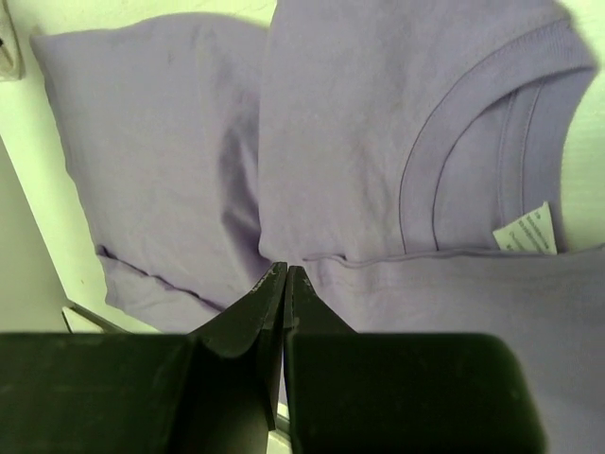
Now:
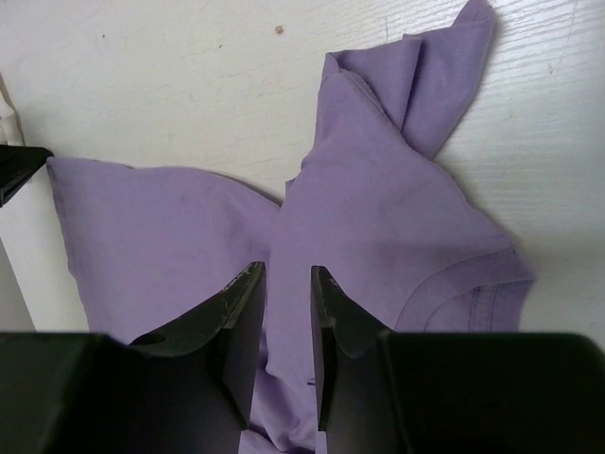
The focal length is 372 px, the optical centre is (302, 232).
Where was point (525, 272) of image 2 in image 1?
[584, 51]
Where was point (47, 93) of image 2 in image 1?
out of view
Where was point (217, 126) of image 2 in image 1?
out of view
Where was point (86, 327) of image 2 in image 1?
[88, 234]
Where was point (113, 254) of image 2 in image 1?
[106, 144]
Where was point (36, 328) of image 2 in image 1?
[46, 244]
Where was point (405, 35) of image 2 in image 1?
out of view
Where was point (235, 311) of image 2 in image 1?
on the gripper
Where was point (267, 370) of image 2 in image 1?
[260, 250]
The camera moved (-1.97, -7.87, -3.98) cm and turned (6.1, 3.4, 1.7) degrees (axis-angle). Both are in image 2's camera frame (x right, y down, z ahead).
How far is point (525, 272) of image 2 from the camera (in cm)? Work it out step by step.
Same point in image 1: (584, 51)
Lens distortion: small
Corrected for the turn = (584, 51) rotated by (-6.1, -3.4, -1.7) degrees = (535, 97)
Disparity in y = 97 − 272 = -175 px
Pixels from centre = 97 − 232 = -135 px
Depth = (focal length × move down − pixels from centre × move ahead) ÷ disparity = (372 × (-7.87) − (-135) × (-3.98)) ÷ (-175) = (-2927.64 − 537.3) ÷ (-175) = -3464.94 ÷ (-175) = 19.8 cm
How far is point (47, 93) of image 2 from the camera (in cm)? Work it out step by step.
Same point in image 1: out of view, so can't triangulate
Estimated depth ≈ 44.6 cm
